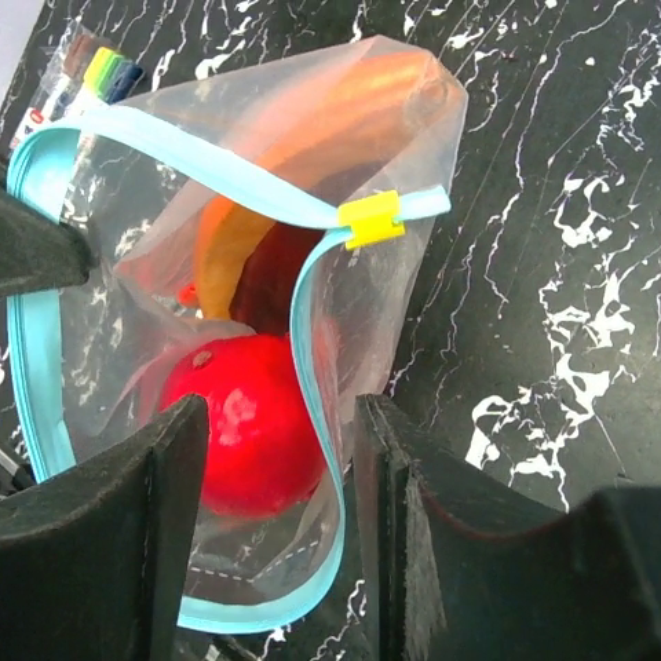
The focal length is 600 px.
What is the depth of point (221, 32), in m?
0.48
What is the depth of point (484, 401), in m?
0.34
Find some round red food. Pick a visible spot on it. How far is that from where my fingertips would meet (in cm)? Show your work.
Where the fingertips would meet: at (278, 405), depth ≈ 14.9 cm
Round red food: at (265, 457), depth ≈ 22.0 cm
Ahead = object depth − fingertip depth = 22.0 − 14.9 = 7.1 cm
Right of the fingertips ≈ -0.9 cm
Down from the fingertips ≈ 2.8 cm
Total distance = √(ahead² + right² + down²) = √(7.1² + (-0.9)² + 2.8²) = 7.7 cm
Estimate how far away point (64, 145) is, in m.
0.14
